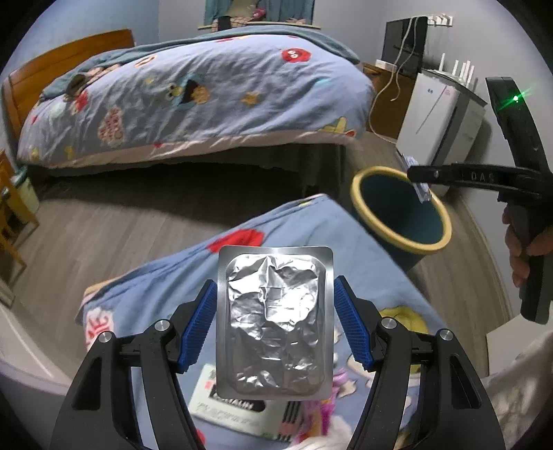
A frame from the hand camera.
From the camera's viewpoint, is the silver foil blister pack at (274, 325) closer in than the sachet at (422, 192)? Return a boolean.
true
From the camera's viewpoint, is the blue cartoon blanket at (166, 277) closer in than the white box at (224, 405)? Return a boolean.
false
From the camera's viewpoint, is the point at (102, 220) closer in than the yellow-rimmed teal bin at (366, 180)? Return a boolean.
false
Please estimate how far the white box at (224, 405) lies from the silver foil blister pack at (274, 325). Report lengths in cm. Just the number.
17.6
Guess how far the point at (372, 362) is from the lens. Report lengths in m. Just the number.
0.057
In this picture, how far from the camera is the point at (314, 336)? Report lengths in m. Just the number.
0.101
